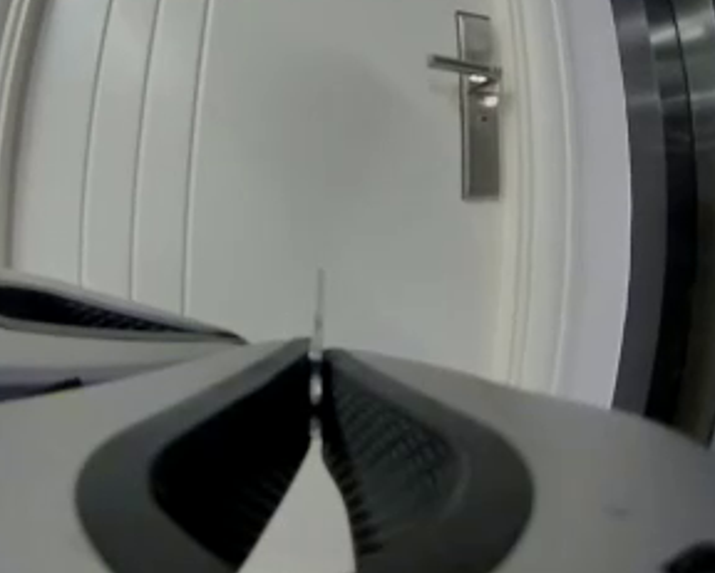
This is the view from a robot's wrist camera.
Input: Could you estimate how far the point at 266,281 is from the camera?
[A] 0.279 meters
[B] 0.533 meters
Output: [B]
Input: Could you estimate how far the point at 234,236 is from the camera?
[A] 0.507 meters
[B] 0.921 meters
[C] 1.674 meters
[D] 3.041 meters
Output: [A]
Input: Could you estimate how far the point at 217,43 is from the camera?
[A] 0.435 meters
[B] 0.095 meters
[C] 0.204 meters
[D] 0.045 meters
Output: [A]
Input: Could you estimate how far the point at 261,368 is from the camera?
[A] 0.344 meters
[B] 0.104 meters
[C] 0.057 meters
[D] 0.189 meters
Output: [B]
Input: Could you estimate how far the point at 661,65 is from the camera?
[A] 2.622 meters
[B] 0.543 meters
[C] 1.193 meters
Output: [B]
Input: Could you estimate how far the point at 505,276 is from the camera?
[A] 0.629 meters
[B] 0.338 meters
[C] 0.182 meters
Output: [A]
